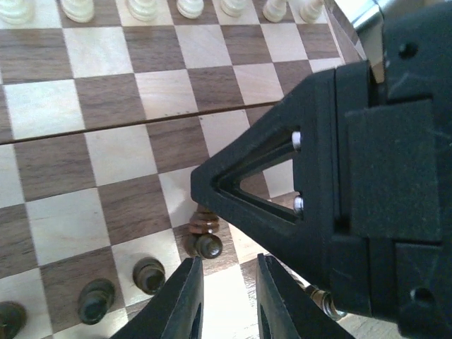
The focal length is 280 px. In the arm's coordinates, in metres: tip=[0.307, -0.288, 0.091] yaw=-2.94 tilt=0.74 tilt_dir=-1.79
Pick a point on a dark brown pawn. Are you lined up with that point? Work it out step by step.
Dark brown pawn: at (13, 314)
Spot straight below the gripper: (204, 263)
Error right in the picture ≈ -0.075 m
Error up in the picture ≈ -0.018 m
Picture right, in the arm's axes = (cos(yaw), sin(yaw)) = (cos(-2.94), sin(-2.94)) = (-0.980, -0.200)
Picture up, in the arm's axes = (-sin(yaw), cos(yaw)) = (0.200, -0.980)
Move = error right × picture right + error up × picture up = -0.075 × (-0.980, -0.200) + (-0.018) × (0.200, -0.980) = (0.070, 0.033) m
New position = tip + move = (0.307, -0.288) + (0.070, 0.033) = (0.377, -0.255) m
Length of the move = √(0.070² + 0.033²) = 0.077 m
Lined up (within 0.02 m)? 0.077 ≥ 0.02, so no
